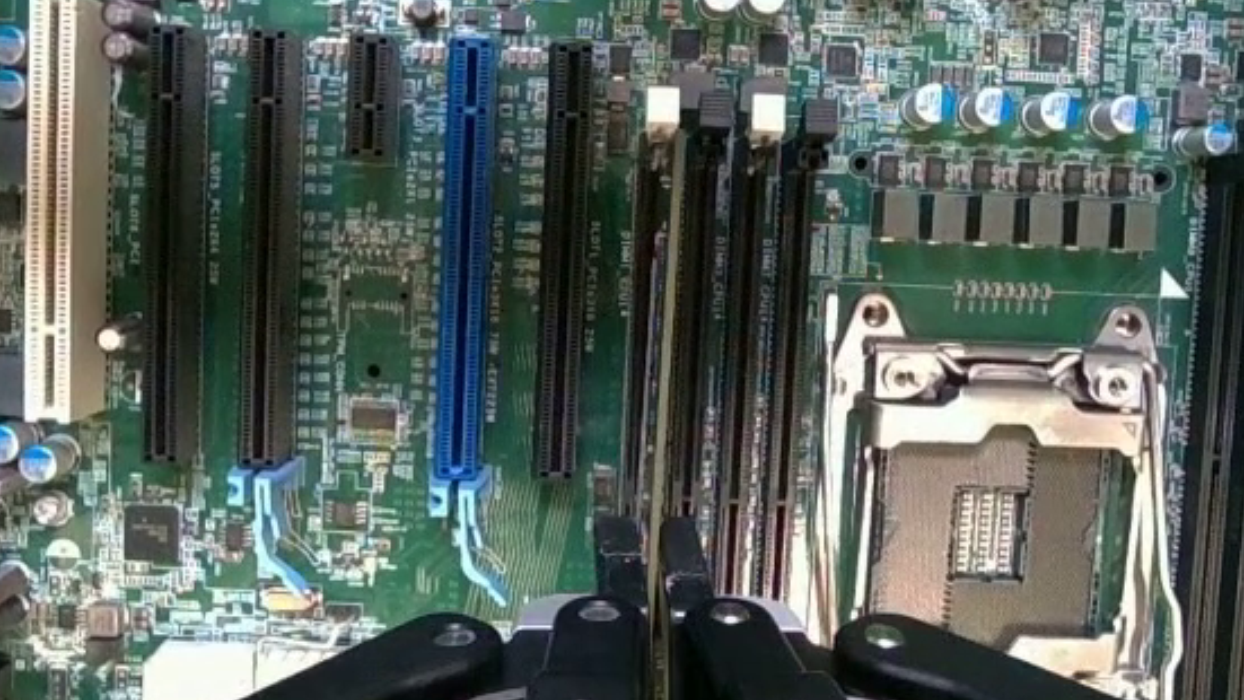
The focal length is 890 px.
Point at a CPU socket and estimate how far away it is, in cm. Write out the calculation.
Position in the image: (1005, 509)
Edge pixels: (815, 490), (1165, 506)
Size in pixels = √((1165 − 815)² + (506 − 490)²) = 350 px
True size ≈ 7.6 cm
Distance = focal length × true size ÷ size in pixels = 890 × 7.6 ÷ 350 = 19.3 cm
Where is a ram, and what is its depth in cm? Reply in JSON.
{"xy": [673, 328], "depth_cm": 18.7}
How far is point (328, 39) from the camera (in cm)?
18.7
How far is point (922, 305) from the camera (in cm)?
19.1
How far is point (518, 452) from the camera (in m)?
0.193
